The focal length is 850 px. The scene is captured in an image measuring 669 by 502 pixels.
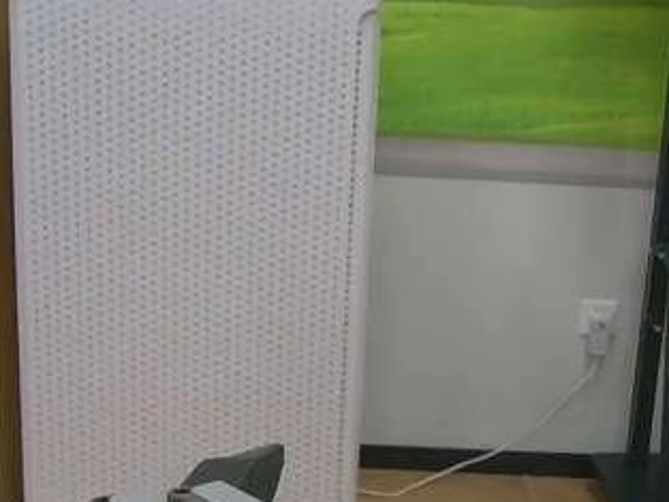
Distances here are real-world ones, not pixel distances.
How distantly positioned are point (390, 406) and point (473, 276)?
36.5cm

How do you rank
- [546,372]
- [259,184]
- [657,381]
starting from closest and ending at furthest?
1. [259,184]
2. [657,381]
3. [546,372]

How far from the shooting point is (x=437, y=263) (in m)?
1.88

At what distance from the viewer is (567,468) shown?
1940 mm

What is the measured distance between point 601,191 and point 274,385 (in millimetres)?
877

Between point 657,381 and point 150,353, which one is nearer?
point 150,353

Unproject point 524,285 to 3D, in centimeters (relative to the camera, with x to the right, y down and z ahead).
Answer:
(43.3, 7.9, 187.4)

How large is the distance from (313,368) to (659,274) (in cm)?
78.6

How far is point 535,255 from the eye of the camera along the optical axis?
1858mm

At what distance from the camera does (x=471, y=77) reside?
1.80m

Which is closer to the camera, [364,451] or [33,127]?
[33,127]

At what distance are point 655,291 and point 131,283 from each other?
1.04 metres

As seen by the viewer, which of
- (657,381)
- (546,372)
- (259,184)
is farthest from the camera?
(546,372)

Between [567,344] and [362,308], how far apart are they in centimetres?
71.4

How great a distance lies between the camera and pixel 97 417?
1.45 m

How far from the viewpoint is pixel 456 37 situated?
1.78 meters

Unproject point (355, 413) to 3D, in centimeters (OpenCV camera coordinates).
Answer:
(3.9, 27.6, 142.2)

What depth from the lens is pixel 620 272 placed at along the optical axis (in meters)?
1.85

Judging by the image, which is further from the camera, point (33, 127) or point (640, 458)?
point (640, 458)

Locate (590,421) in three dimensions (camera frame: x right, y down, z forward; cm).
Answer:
(60.5, 40.5, 191.9)

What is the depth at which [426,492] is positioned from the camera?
1.87 metres

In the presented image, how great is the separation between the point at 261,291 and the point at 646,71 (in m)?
0.99

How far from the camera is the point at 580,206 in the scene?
182.8cm
